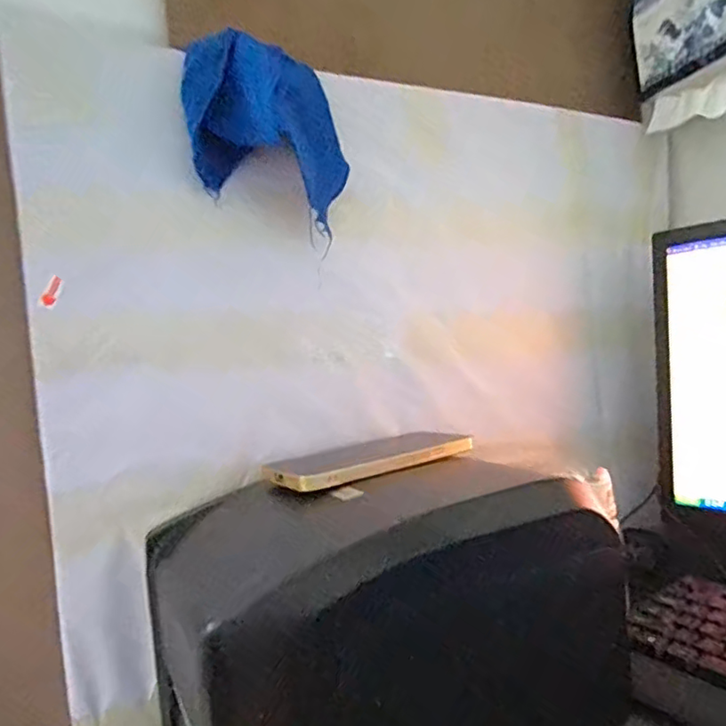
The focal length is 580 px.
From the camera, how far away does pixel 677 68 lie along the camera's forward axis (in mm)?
654

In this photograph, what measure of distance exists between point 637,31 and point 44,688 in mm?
888

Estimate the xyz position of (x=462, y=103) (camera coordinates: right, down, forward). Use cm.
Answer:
(10.1, -26.5, 59.6)

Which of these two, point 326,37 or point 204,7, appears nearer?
point 204,7

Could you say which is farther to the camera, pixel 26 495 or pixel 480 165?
pixel 480 165

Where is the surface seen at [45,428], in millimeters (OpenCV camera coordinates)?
(-226, 47, 417)

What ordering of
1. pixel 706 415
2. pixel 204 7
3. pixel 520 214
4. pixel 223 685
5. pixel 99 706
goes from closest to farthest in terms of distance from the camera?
pixel 223 685 → pixel 99 706 → pixel 204 7 → pixel 706 415 → pixel 520 214

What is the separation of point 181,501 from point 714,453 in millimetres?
510

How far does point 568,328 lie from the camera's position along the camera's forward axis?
684mm

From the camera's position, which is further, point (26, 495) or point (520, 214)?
point (520, 214)

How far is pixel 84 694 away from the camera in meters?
0.42

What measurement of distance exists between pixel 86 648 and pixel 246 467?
17.1cm

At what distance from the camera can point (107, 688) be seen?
42.8cm

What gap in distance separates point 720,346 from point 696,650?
0.29 m

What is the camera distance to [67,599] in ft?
1.39

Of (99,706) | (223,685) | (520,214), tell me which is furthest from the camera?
(520,214)

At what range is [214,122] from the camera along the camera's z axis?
16.78 inches

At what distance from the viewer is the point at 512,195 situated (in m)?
0.64

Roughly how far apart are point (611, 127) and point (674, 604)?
0.51m

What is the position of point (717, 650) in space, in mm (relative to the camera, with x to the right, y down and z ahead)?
(259, 210, 427)

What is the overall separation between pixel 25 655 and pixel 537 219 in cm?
62.8

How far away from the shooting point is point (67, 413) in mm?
426

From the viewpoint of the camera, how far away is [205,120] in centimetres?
42.6
